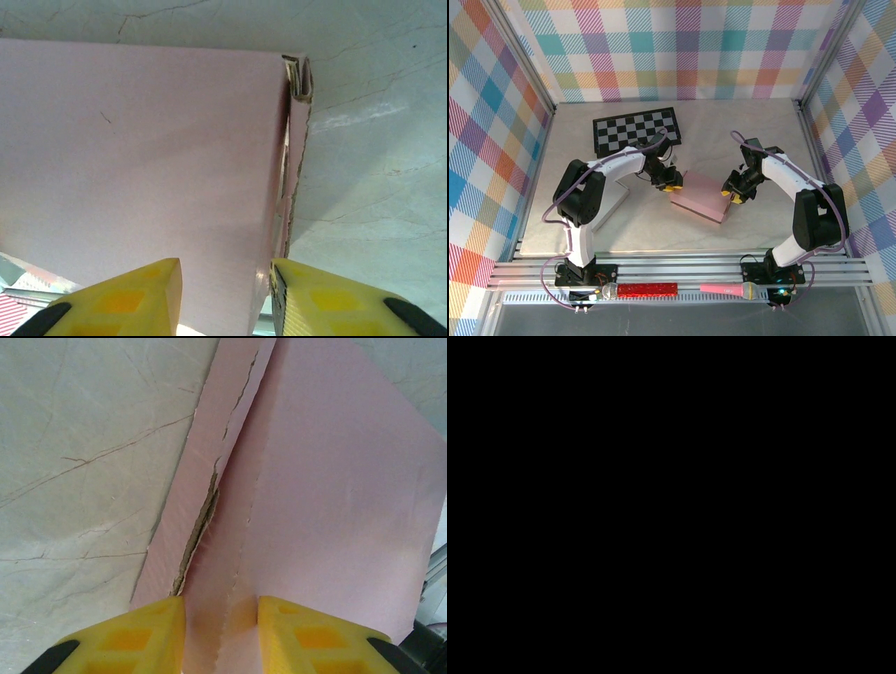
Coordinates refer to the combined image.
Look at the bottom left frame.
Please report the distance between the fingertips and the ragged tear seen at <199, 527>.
I'd put it at 2.9 centimetres.
